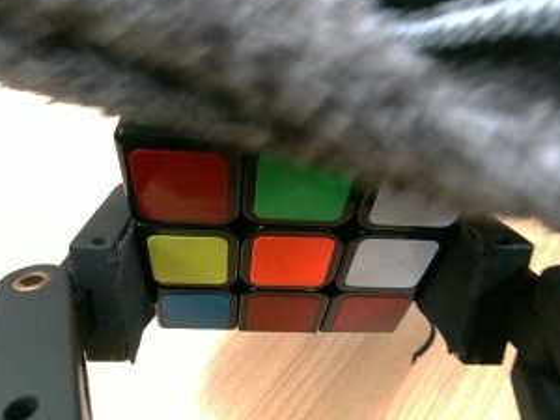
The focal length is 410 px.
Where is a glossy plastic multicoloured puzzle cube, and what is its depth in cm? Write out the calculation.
Position in the image: (282, 251)
Edges: (135, 220), (417, 283)
Size in the image = sqrt((417 - 135)^2 + (283 - 220)^2) = 289 px
Actual size ≈ 6.2 cm
Distance = focal length * actual size / size in the image = 410 * 6.2 / 289 = 8.8 cm
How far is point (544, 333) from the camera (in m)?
0.064
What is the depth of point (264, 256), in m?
0.084
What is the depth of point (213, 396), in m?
0.161
